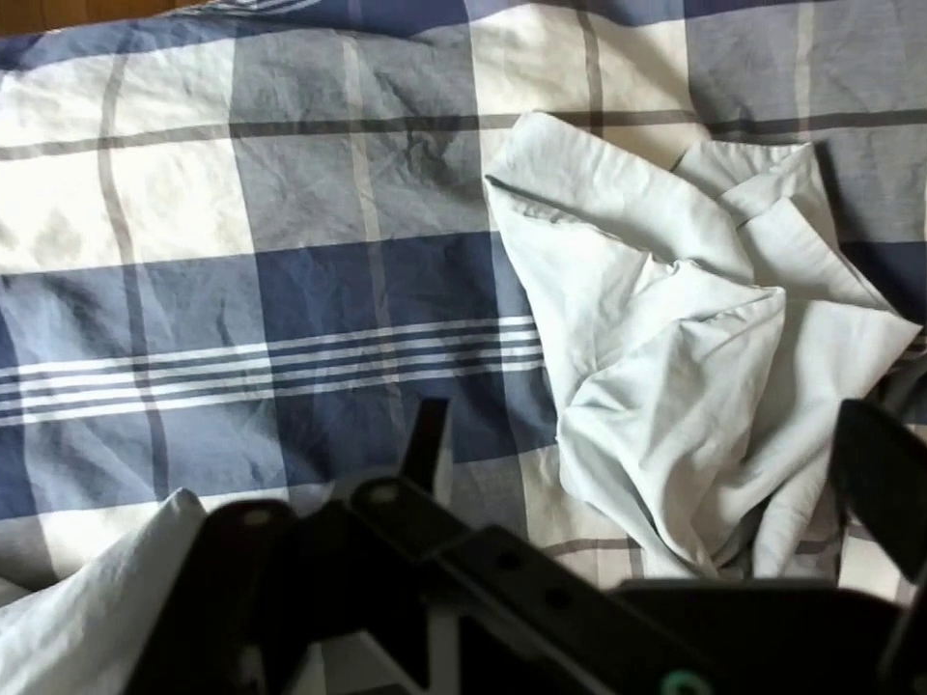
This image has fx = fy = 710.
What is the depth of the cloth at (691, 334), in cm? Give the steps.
Actual size ≈ 21.1 cm
Edges: (548, 372), (872, 287)
Size in the image = √((872 - 548)² + (372 - 287)²) = 335 px
Distance from the camera = focal length × actual size / size in the image = 710 × 21.1 / 335 = 44.7 cm
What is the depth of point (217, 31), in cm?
47.5
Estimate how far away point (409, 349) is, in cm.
47.7
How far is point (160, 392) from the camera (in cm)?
46.1
